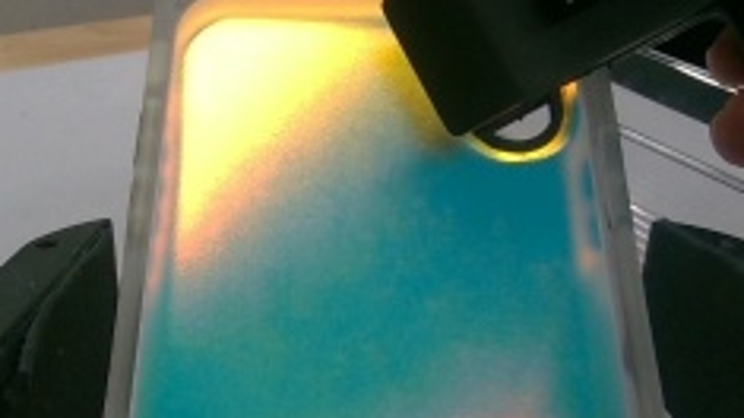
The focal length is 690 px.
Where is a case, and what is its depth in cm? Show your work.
Pixel: (381, 349)
Edge pixels: (121, 291), (641, 291)
Size in pixels = 641 - 121 = 520 px
True size ≈ 6.5 cm
Depth = focal length * true size / size in pixels = 690 * 6.5 / 520 = 8.6 cm
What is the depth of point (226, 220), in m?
0.093
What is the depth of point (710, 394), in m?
0.086
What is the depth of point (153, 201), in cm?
9.4
